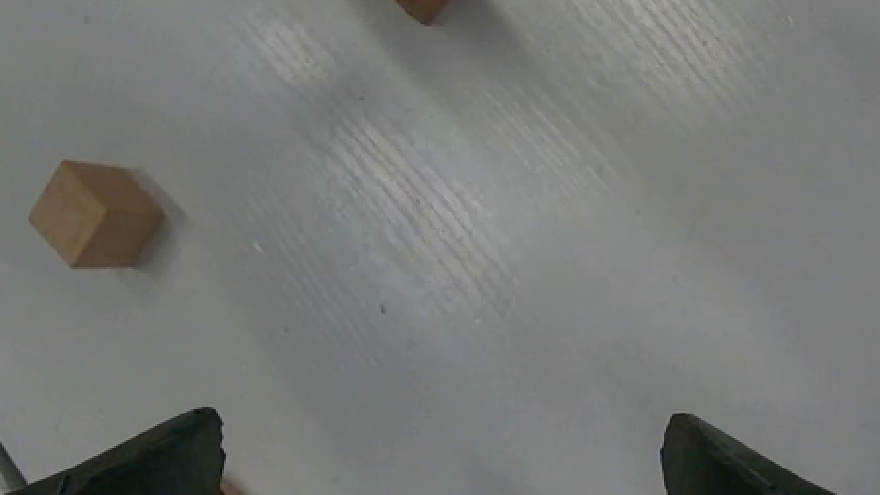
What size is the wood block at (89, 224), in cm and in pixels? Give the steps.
True span ≈ 4.3 cm
Edge pixels: (65, 260), (126, 171)
Span in pixels = √((126 - 65)² + (260 - 171)²) = 108 px
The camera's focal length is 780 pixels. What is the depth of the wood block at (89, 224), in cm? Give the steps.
Distance = focal length · true span / span in pixels = 780 · 4.3 / 108 = 31.1 cm
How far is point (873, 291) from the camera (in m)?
0.222
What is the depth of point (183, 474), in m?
0.131
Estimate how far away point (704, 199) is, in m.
0.236
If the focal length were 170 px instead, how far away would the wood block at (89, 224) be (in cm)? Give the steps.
Distance = focal length · true span / span in pixels = 170 · 4.3 / 108 = 6.8 cm
